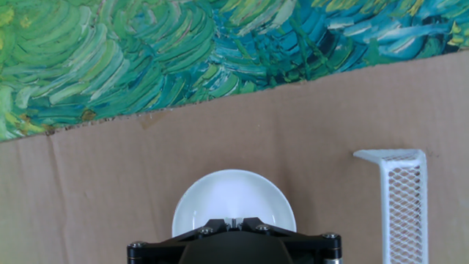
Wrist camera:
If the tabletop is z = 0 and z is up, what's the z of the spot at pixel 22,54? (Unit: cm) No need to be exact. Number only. 0
